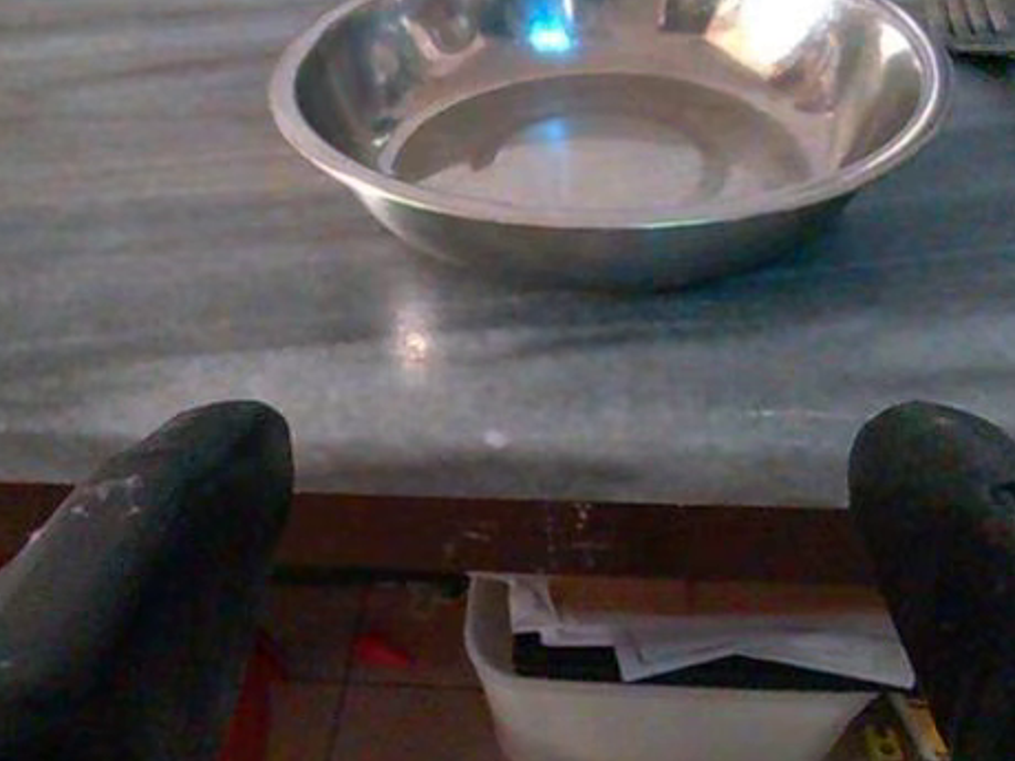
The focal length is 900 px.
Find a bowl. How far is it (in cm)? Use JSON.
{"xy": [614, 102], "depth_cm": 23.5}
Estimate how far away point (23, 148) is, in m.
0.247
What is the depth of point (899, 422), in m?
0.095
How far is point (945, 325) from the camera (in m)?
0.173
